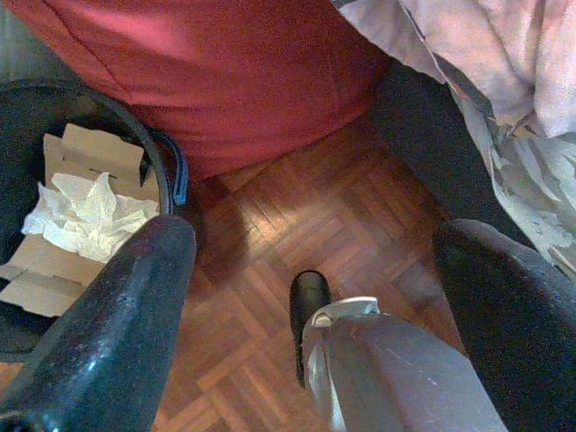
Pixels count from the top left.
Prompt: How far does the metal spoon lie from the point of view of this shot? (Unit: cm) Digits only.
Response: Not in frame.

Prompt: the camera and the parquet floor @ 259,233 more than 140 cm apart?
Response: No.

